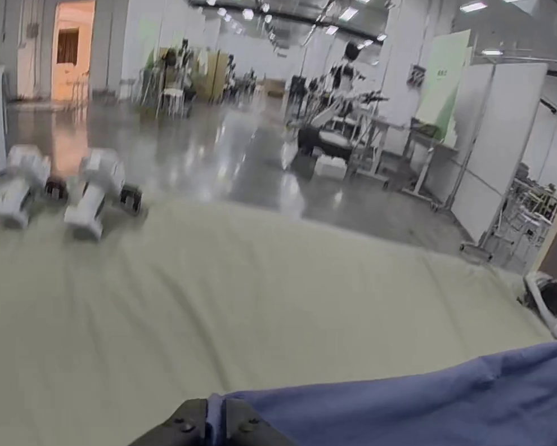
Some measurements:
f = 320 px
what's the real distance the spot at pixel 329,164 to the spot at pixel 142,395
A. 5.8 feet
B. 3.0 feet
C. 1.6 feet
D. 11.0 feet
D
Which of the two, the spot at pixel 64,286 or the spot at pixel 329,164, is further from the camera?
A. the spot at pixel 64,286
B. the spot at pixel 329,164
B
Measure how far the spot at pixel 232,225 and the spot at pixel 422,221 are from each other.
A. 82.3 feet
B. 39.2 feet
C. 8.9 feet
D. 18.7 feet
C
I want to know how far the spot at pixel 203,95 is from the camera.
A. 20.9 feet
B. 33.7 feet
A
Estimate the camera's range to the spot at pixel 422,221.
A. 17.2 feet
B. 10.0 feet
B
